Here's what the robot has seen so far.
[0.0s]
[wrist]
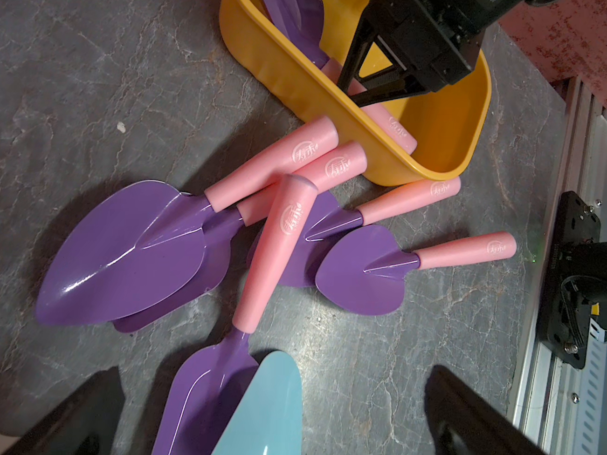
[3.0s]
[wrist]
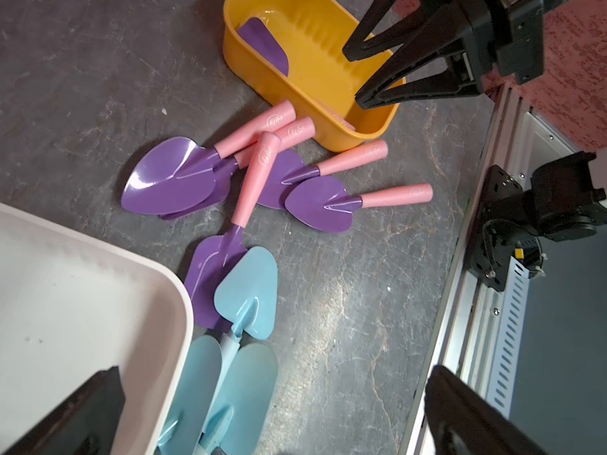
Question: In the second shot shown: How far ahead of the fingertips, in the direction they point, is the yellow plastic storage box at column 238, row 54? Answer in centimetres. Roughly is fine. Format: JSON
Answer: {"estimate_cm": 35}

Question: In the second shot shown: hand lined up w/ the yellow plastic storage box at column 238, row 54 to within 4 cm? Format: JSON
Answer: {"estimate": false}

